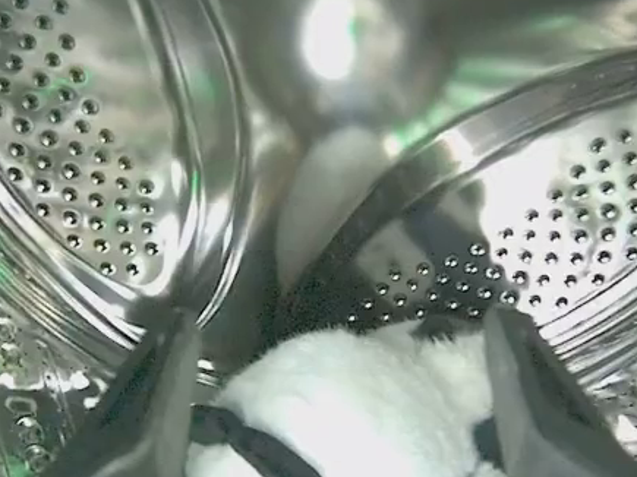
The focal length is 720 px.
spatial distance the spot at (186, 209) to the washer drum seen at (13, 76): 120 mm
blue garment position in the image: Not found
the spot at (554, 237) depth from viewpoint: 450 mm
